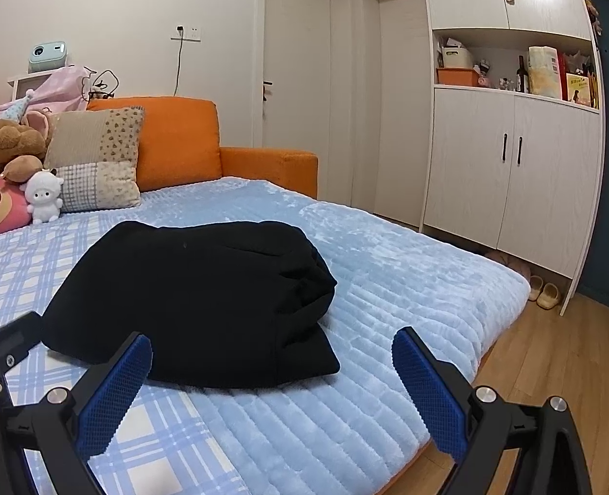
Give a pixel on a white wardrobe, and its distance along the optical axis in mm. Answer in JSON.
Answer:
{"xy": [512, 156], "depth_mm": 1160}

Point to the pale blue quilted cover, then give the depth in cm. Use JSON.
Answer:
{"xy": [395, 273], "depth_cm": 38.6}

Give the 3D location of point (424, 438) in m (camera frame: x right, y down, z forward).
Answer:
(0.096, 0.145, 0.181)

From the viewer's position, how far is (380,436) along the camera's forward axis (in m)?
0.18

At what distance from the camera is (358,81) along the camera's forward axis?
6.523ft

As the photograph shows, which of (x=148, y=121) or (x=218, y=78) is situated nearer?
(x=148, y=121)

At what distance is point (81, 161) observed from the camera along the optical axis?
2.400 ft

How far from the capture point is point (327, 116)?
2213 millimetres

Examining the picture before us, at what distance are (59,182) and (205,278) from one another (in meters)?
0.84

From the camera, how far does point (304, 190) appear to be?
99.8 centimetres

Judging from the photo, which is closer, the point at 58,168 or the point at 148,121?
the point at 58,168

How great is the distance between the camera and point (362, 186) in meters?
2.35

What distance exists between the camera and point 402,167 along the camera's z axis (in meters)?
2.18

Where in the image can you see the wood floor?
(565, 384)

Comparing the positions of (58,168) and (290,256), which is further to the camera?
(58,168)

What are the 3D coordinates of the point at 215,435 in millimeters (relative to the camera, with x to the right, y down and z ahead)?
(-58, 130, 170)

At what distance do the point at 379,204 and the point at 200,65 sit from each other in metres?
1.74

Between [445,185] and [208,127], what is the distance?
125.7cm

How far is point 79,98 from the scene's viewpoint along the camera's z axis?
0.86 metres

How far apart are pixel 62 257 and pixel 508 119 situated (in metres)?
1.73
